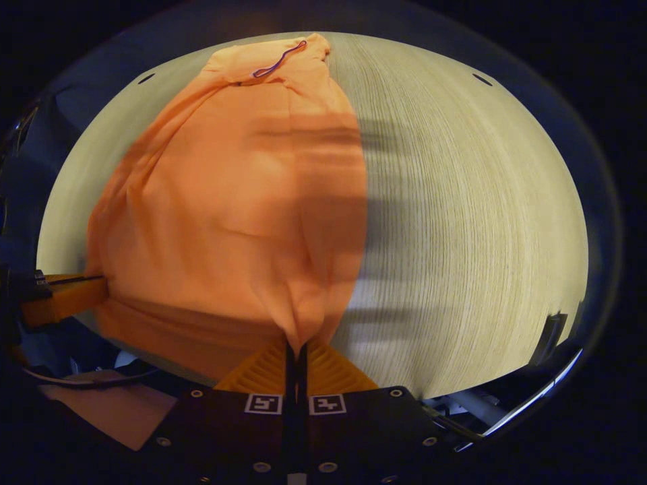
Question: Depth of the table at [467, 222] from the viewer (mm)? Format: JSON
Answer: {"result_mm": 155}

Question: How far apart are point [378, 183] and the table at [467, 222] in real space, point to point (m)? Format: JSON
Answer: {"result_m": 0.087}

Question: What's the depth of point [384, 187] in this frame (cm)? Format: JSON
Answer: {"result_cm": 16.3}

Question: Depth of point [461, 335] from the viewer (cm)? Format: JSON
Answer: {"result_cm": 14.1}

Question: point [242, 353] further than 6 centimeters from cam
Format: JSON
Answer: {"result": true}

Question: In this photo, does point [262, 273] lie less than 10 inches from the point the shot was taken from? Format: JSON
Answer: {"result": true}

